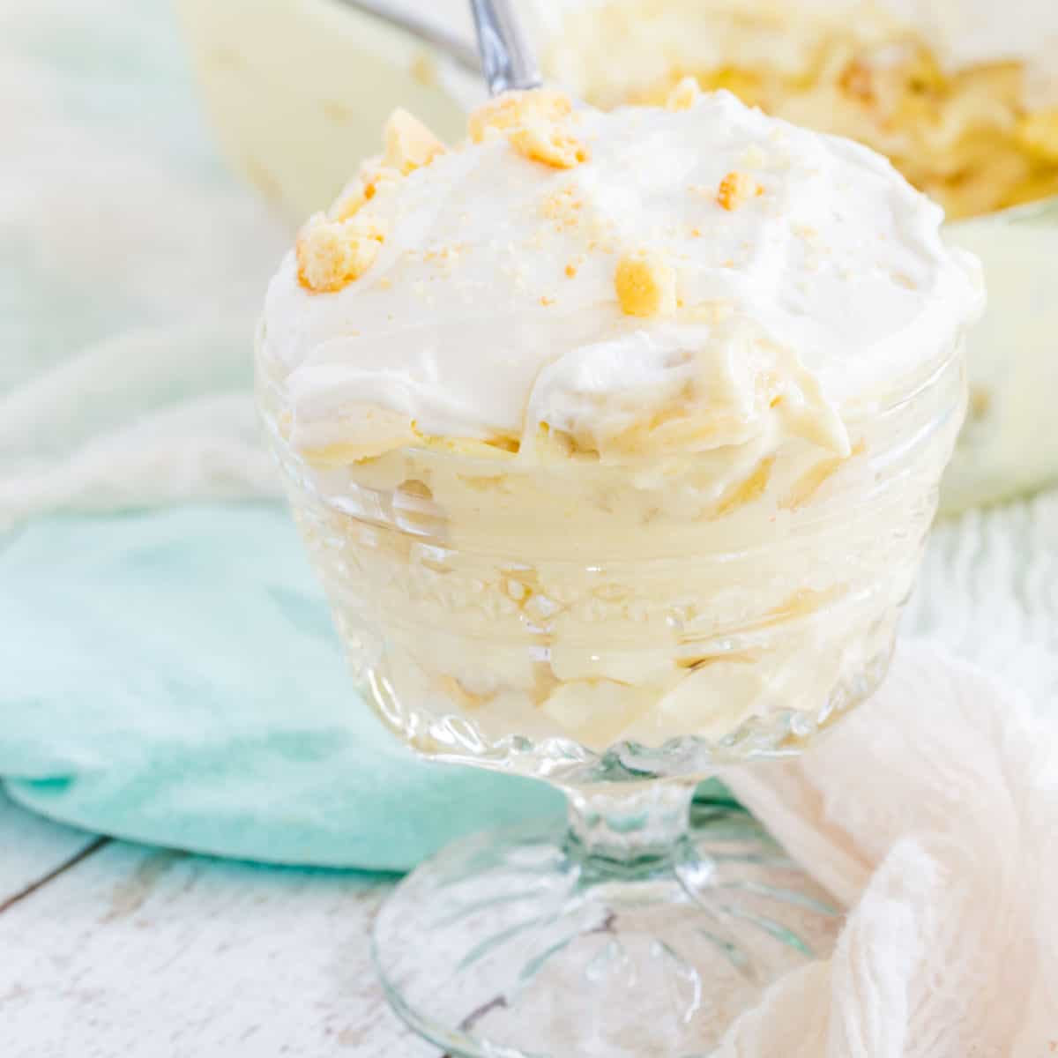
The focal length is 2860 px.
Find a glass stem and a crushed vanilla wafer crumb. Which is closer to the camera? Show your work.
Glass stem: pixel (629, 823), depth: about 40.4 cm
Crushed vanilla wafer crumb: pixel (531, 126), depth: about 36.5 cm
Compare the depths: 36.5 < 40.4
Closer: crushed vanilla wafer crumb
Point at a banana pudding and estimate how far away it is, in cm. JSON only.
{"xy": [619, 426], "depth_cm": 32.6}
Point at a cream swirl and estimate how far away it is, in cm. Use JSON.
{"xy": [559, 323], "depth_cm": 33.6}
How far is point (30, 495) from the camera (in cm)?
49.4
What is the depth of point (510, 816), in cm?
42.8
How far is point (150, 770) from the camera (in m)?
0.420
